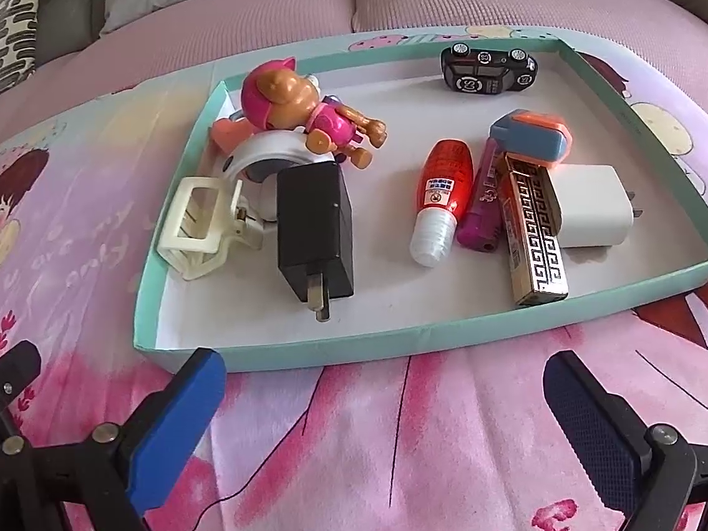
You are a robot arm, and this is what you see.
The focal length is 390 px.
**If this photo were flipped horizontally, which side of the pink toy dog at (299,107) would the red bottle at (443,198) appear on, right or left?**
Left

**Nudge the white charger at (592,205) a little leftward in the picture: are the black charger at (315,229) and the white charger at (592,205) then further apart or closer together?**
Closer together

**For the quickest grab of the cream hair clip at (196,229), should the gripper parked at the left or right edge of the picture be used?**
Left

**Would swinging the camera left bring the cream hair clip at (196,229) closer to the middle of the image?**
Yes

